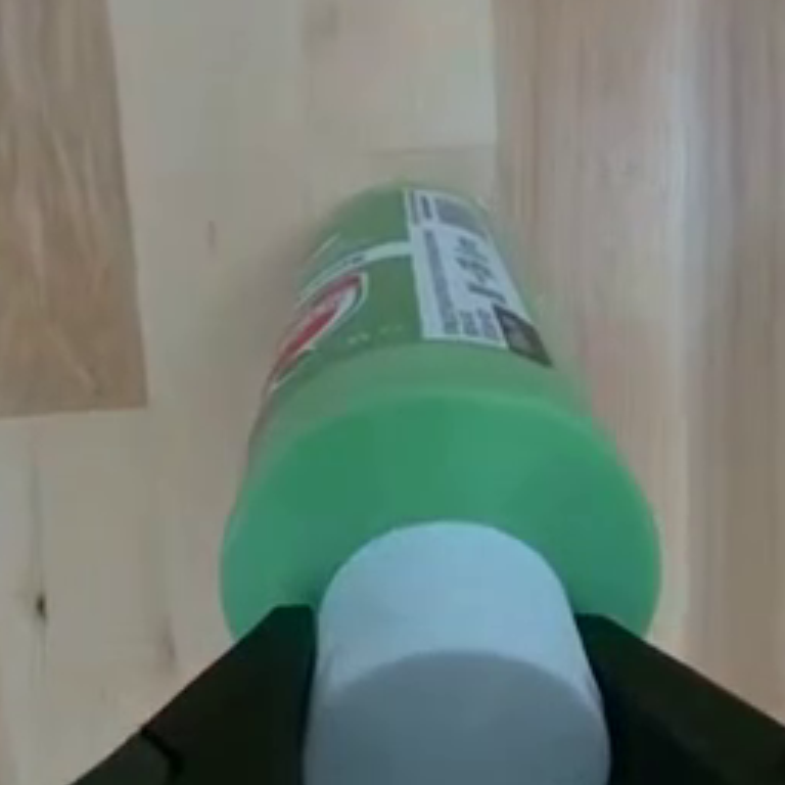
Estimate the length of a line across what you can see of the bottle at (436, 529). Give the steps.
True size ≈ 4.6 cm
Edge pixels: (232, 622), (615, 449)
Apparent size = sqrt((615 - 232)^2 + (622 - 449)^2) = 420 px
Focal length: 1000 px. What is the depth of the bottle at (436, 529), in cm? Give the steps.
Distance from the camera = focal length * true size / apparent size = 1000 * 4.6 / 420 = 11.0 cm
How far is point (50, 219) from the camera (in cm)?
23.7
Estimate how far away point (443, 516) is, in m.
0.102
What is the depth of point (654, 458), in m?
0.247
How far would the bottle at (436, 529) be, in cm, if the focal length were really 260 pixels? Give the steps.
Distance from the camera = focal length * true size / apparent size = 260 * 4.6 / 420 = 2.8 cm
